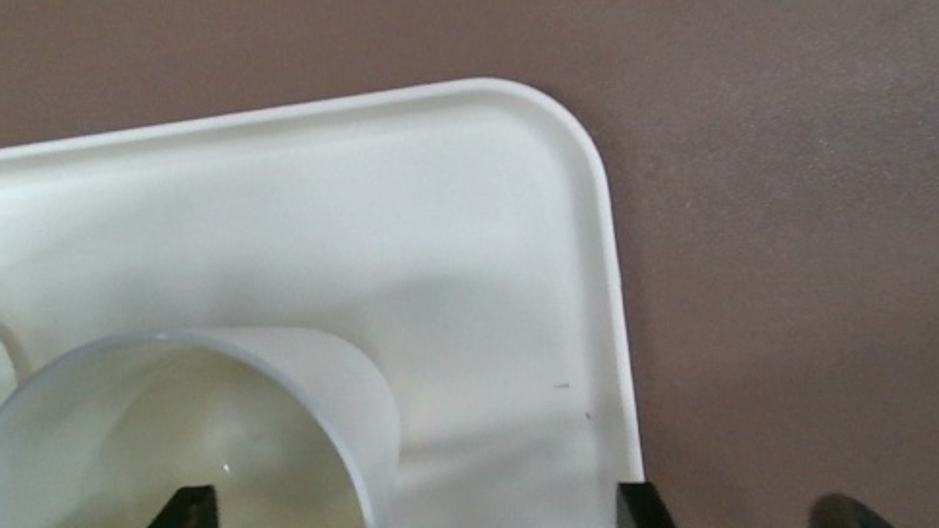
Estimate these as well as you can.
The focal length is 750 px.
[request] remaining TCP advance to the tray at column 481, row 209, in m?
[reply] Approximately 0.050 metres.
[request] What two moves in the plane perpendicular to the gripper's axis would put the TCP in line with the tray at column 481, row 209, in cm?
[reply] 1.6 centimetres right and 6.0 centimetres up.
